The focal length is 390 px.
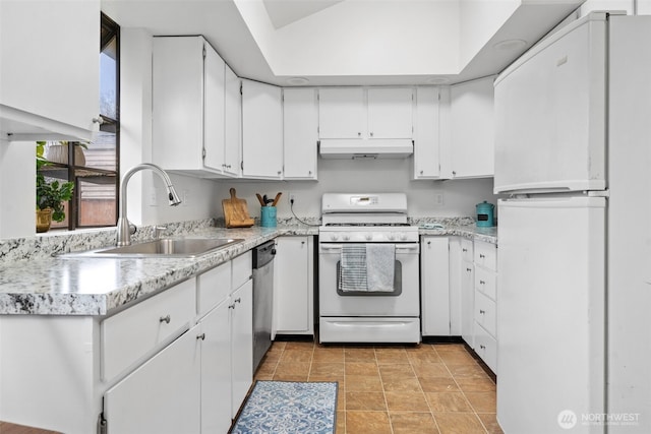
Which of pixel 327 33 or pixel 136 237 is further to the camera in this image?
pixel 327 33

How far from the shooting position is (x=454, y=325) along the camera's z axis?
3.07 metres

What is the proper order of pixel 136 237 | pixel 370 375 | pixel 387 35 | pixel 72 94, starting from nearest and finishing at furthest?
pixel 72 94 → pixel 136 237 → pixel 370 375 → pixel 387 35

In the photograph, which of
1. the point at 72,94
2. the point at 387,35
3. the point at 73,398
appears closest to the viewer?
the point at 73,398

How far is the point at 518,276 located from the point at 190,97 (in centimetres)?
203

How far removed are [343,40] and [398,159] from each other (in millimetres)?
1149

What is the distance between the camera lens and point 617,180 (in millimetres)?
1133

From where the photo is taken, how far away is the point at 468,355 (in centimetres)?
286

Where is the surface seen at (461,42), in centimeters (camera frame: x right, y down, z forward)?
(104, -133, 295)

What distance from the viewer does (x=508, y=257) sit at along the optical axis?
164 cm

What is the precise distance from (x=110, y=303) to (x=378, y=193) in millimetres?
2904

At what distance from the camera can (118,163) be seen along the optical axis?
2.23m

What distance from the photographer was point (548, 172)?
1.30 metres

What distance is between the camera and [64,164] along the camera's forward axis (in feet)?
6.00

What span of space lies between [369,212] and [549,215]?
7.22ft

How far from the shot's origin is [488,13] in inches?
94.5

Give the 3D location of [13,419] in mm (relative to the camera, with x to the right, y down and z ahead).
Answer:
(-660, 429, 818)

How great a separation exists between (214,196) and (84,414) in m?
2.77

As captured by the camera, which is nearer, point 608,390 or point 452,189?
point 608,390

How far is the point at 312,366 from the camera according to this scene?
2.66m

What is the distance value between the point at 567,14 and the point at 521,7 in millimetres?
293

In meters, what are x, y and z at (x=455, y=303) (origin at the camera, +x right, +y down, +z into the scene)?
(1.03, 0.69, 3.06)
